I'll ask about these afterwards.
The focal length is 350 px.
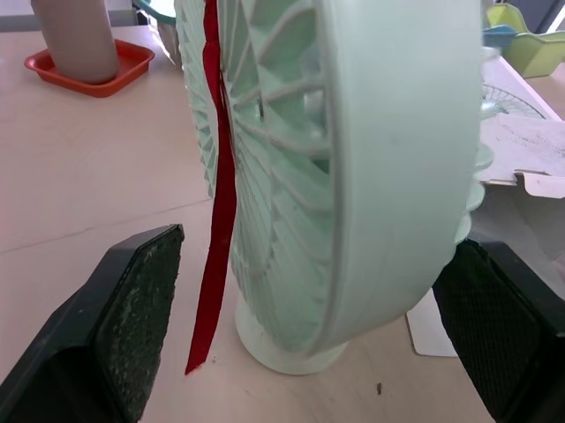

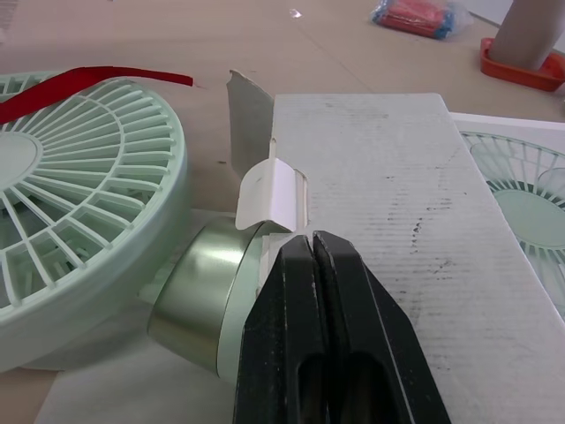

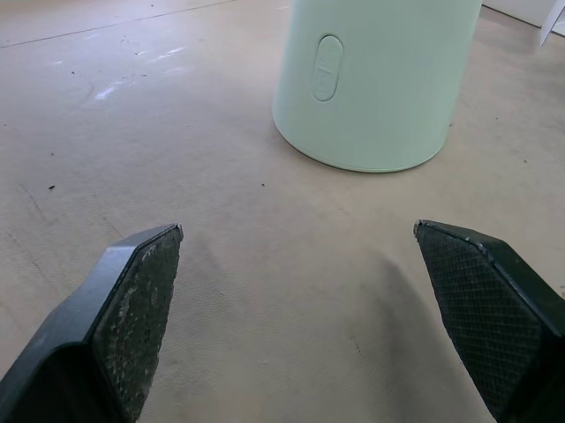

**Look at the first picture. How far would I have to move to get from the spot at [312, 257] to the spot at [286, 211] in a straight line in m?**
0.012 metres

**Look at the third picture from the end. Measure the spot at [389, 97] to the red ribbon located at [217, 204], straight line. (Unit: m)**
0.070 metres

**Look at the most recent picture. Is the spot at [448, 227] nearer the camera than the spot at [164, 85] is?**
Yep

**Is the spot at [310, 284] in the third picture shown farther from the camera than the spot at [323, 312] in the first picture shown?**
Yep

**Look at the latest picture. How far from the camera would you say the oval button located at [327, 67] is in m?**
0.124 metres

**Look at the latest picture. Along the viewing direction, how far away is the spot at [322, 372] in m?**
0.087 metres

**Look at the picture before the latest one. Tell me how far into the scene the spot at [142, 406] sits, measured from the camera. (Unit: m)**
0.143 metres

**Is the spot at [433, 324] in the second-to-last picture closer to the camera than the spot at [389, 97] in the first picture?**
Nope

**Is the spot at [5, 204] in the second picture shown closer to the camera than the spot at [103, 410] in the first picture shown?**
Nope

